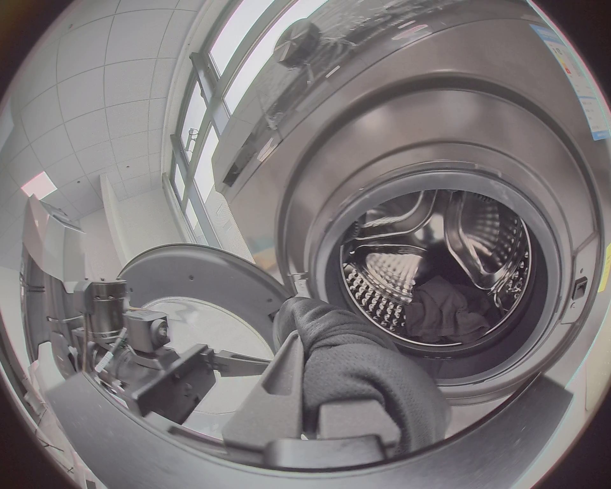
- How far is the point at (186, 223) from where the picture was taken?
- 308.5 centimetres
- How far is the point at (340, 165) from where the picture was taken?
- 15.8 centimetres
- How far is the point at (437, 266) from where the picture was taken?
- 36.1 centimetres
- How far is the point at (222, 279) from where the picture was taken?
- 23.5 centimetres
